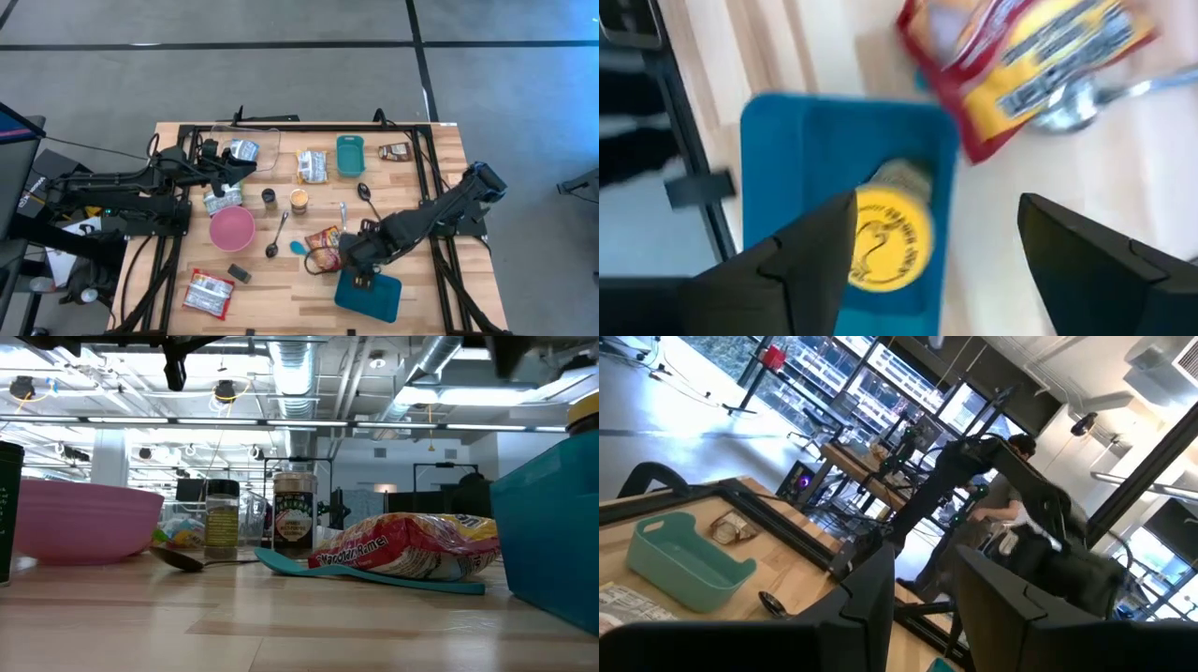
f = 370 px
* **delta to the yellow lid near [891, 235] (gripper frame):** left by 17 mm, then down by 39 mm, then forward by 42 mm
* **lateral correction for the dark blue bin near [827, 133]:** left
